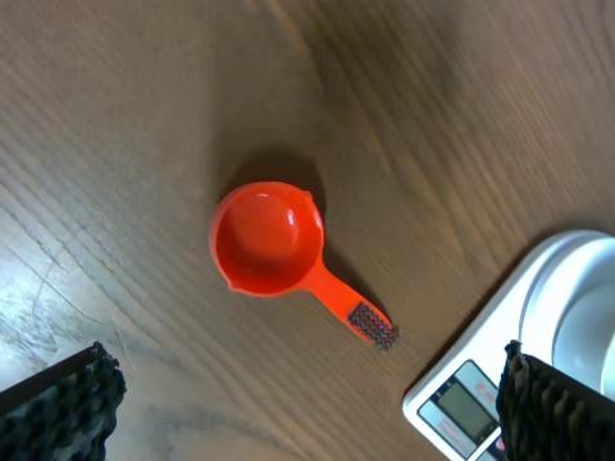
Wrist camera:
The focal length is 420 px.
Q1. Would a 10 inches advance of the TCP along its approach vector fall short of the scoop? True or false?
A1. false

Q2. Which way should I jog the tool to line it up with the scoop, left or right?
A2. left

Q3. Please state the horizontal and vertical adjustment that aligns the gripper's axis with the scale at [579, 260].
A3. 7.6 inches to the right / 3.1 inches down

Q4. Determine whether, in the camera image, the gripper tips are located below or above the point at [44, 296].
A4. below

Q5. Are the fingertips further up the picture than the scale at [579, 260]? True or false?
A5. false

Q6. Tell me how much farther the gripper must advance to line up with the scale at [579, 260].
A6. 7.4 inches

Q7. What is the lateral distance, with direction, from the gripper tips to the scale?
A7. 7.6 inches to the right

